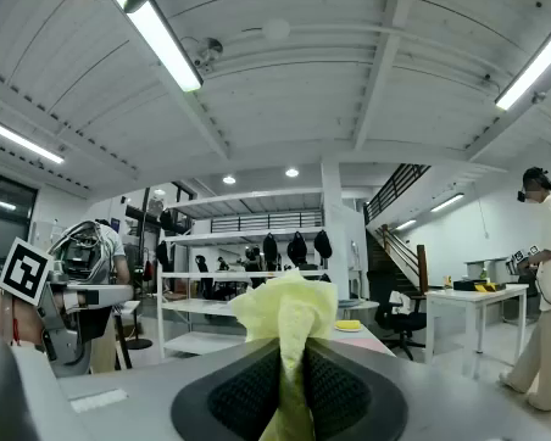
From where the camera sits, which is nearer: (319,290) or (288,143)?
(319,290)

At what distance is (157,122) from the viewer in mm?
2167

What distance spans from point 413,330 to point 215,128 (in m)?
3.411

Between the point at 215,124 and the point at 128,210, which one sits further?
the point at 128,210

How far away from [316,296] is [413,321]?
2171 mm

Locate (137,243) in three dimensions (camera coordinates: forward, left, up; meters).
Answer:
(5.179, 4.415, -0.595)

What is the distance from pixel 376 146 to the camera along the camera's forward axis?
2.547 meters

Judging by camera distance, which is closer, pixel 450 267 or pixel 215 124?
pixel 215 124

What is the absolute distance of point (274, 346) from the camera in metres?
0.086

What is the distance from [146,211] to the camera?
5813mm

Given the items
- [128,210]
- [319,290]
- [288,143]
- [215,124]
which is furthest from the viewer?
[128,210]

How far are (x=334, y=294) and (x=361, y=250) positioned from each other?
444.8 cm

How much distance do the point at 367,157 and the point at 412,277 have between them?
372.7 centimetres

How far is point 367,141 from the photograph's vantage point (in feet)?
8.507

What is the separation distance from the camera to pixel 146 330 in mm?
2393

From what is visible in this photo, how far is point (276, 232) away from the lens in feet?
6.055

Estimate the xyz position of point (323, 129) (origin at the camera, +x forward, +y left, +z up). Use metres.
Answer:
(2.481, -0.661, 1.312)

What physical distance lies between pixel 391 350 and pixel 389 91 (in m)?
3.073

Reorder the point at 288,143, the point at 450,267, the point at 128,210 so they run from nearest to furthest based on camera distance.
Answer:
the point at 288,143, the point at 450,267, the point at 128,210

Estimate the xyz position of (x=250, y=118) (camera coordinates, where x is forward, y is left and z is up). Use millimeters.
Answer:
(2323, 342, 1344)

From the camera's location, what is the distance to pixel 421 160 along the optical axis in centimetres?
243.7

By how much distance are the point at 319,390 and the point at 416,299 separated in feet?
8.192

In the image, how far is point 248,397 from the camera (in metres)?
0.060
